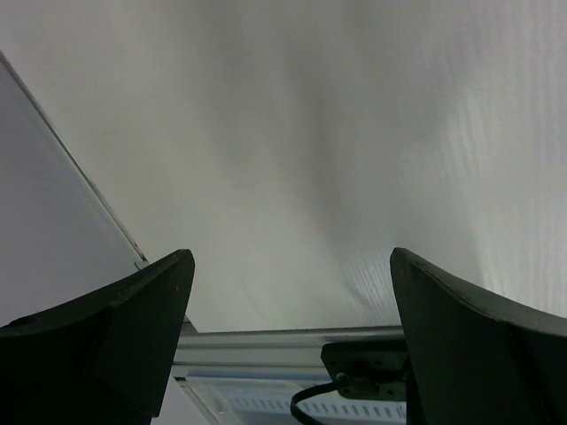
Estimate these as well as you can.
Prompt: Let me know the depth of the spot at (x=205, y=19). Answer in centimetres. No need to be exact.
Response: Approx. 18 centimetres

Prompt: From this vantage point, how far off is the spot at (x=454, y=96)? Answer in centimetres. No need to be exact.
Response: Approx. 17 centimetres

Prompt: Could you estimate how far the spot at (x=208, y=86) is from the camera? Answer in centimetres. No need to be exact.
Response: Approx. 20 centimetres

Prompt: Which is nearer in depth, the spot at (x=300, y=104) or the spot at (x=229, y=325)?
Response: The spot at (x=300, y=104)

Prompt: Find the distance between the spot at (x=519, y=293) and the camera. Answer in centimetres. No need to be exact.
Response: Approx. 22 centimetres

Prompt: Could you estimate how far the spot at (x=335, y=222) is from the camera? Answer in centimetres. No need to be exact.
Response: Approx. 23 centimetres

